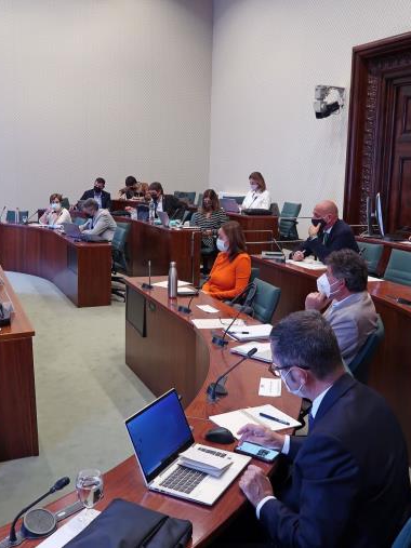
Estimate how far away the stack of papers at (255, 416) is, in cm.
209.2
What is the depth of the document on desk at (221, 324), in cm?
336.1
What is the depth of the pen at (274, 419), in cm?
210.9
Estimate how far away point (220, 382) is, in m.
2.33
